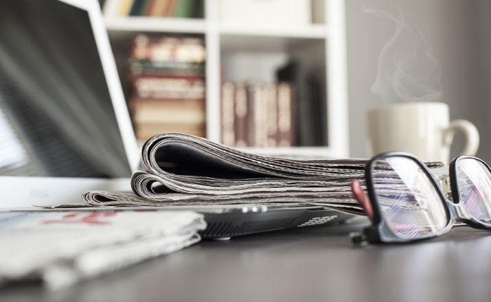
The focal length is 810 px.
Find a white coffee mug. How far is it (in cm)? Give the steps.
Pixel: (419, 130)
Edges: (367, 125), (478, 137)
Size in the image = sqrt((478 - 367)**2 + (137 - 125)**2) = 112 px
Real size ~ 11.6 cm
Depth = focal length * real size / size in the image = 810 * 11.6 / 112 = 83.9 cm
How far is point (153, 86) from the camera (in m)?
1.08
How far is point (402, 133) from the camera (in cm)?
84.2
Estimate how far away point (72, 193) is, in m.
0.66
